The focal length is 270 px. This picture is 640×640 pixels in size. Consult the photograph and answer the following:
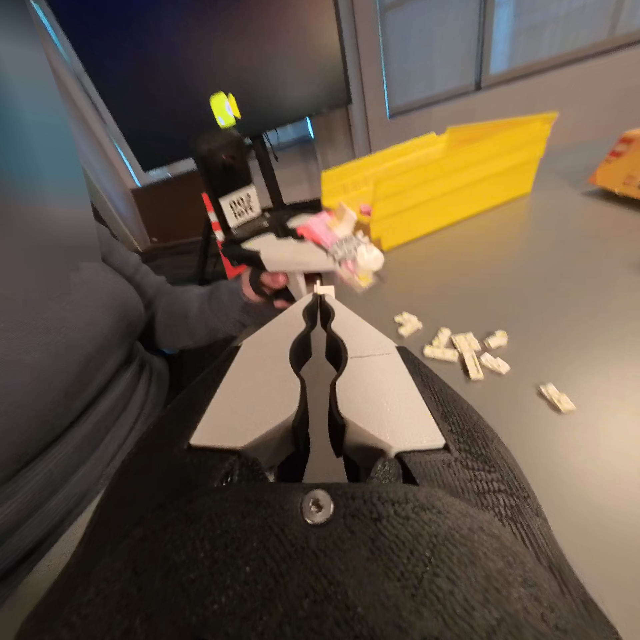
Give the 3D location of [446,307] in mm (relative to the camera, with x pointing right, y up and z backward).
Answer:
(124, 12, -262)

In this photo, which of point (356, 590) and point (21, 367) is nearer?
point (356, 590)

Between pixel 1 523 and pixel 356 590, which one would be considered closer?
pixel 356 590

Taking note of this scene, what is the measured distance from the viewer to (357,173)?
51.4cm

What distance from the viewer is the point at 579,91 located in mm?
1937

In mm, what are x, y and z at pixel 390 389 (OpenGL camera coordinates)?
(21, -21, -79)

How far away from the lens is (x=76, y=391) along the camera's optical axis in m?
0.245

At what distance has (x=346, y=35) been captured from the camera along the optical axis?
2.186 m

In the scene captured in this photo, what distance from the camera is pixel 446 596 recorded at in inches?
1.57

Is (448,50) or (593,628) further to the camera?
(448,50)

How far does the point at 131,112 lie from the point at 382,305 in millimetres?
2341

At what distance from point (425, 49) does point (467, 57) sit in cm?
33.0

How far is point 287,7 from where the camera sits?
45.11 inches

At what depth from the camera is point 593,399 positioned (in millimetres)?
161

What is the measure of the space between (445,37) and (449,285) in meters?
2.900

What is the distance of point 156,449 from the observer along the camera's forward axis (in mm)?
64

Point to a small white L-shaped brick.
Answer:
(323, 289)

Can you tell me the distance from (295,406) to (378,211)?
0.337m
